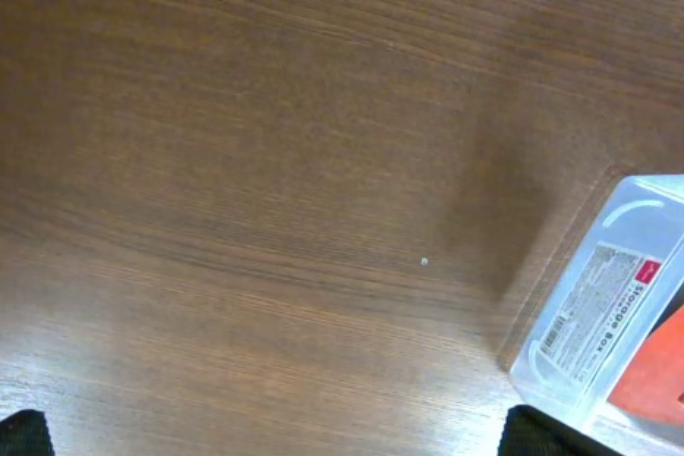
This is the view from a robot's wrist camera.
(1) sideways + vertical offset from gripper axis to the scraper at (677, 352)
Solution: right 273 mm, then down 124 mm
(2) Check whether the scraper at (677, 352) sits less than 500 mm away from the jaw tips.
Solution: yes
